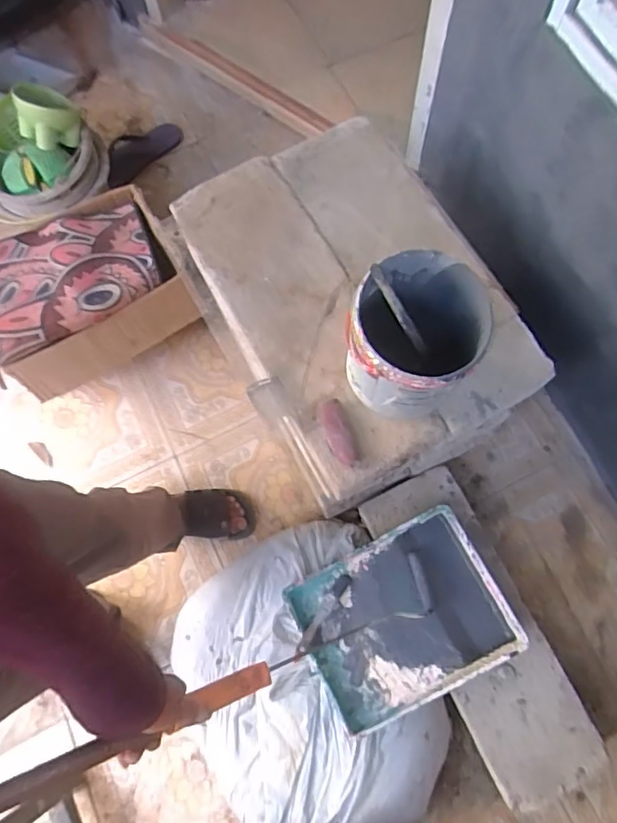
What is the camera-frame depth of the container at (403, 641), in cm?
100.7
